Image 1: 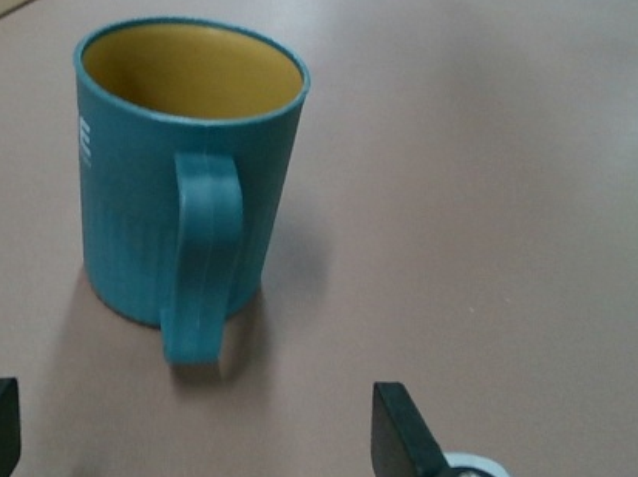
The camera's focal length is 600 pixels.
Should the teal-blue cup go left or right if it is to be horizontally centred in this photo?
right
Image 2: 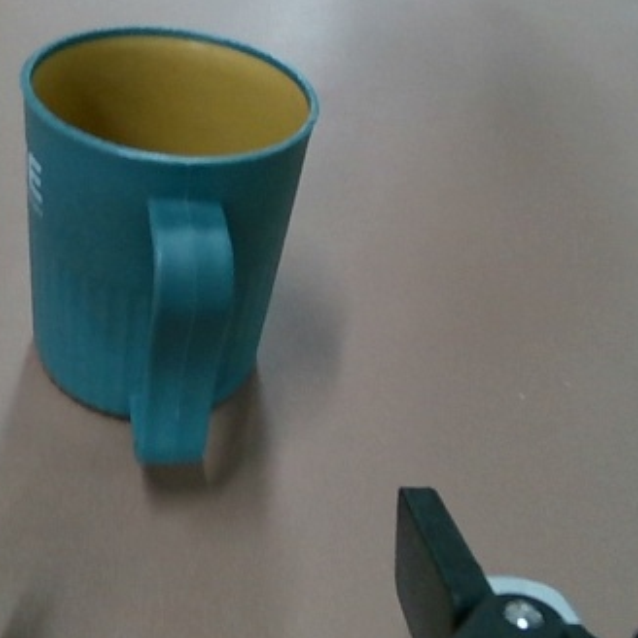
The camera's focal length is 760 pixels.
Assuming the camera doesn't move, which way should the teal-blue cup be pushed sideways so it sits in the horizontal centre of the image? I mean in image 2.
right
